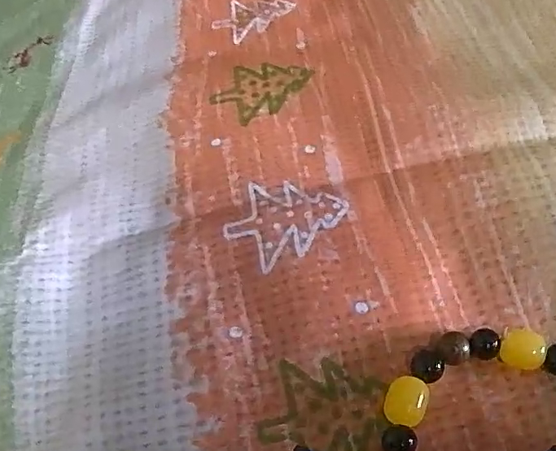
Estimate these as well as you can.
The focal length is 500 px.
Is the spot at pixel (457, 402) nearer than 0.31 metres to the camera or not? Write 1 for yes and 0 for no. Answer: 1
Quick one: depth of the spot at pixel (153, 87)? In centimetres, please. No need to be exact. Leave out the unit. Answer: 23
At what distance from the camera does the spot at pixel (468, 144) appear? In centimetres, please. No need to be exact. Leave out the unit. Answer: 17
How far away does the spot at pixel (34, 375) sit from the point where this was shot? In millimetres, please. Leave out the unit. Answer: 155
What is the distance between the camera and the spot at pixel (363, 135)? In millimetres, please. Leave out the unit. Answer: 185
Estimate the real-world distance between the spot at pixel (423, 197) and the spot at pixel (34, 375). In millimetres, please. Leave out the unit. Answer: 147
